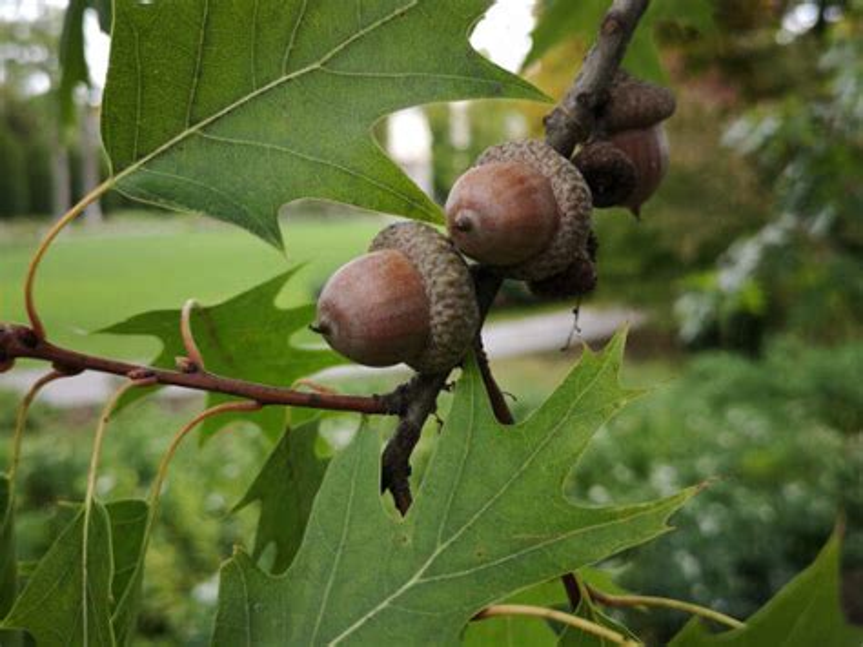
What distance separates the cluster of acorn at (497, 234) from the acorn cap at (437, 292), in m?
0.013 m
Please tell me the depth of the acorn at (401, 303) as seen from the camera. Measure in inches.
9.6 in
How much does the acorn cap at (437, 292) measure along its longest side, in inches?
0.9 in
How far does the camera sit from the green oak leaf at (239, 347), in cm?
29.8 cm
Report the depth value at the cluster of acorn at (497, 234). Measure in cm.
24.4 cm
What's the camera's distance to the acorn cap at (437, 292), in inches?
9.5 in
